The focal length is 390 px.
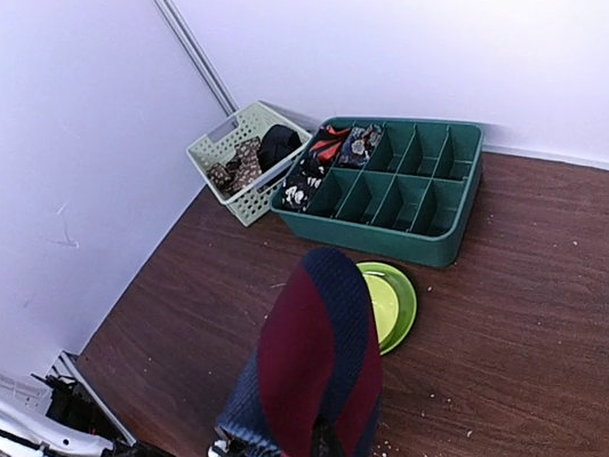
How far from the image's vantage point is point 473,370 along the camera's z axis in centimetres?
41.8

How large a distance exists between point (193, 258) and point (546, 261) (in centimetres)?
62.5

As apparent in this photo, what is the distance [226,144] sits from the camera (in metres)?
0.917

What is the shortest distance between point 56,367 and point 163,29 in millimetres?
814

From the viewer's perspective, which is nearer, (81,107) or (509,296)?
(509,296)

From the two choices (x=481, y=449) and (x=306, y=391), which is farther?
(x=481, y=449)

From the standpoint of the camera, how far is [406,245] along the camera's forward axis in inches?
20.07

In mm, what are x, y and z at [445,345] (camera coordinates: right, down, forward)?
(178, 148, 454)

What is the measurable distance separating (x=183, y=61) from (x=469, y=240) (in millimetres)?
749

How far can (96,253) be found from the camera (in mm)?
767

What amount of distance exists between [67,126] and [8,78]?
0.538ft

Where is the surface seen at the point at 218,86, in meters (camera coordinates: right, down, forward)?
(-0.217, -0.361, 0.925)

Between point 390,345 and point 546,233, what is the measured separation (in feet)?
0.916

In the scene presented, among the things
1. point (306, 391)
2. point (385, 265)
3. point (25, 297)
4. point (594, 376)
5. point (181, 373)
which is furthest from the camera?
point (25, 297)

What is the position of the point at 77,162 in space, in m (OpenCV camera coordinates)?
(-0.467, -0.135, 0.696)

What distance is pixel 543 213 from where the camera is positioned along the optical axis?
0.508 meters

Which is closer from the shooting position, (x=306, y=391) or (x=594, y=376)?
(x=306, y=391)

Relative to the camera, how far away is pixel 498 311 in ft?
1.478

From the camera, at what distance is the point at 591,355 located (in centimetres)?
35.9

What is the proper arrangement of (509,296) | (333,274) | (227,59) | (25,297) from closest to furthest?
(333,274), (509,296), (25,297), (227,59)

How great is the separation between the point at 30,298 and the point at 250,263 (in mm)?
480

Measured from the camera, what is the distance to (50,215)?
0.671 meters

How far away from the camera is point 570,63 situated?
1.434 ft
